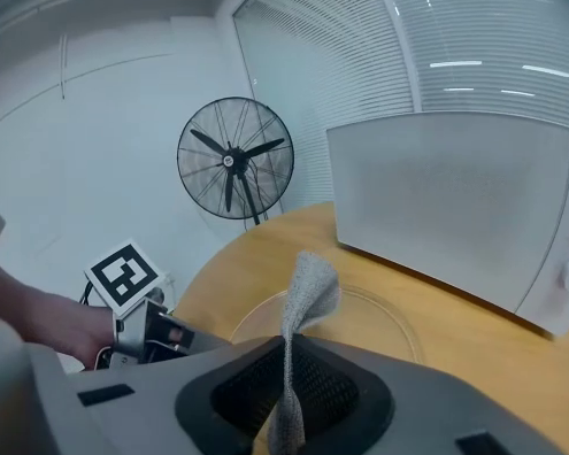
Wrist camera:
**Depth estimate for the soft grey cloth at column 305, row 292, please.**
about 11.7 cm

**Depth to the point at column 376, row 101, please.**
about 68.6 cm

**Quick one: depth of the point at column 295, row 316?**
about 10.4 cm

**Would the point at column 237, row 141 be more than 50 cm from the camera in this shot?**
yes

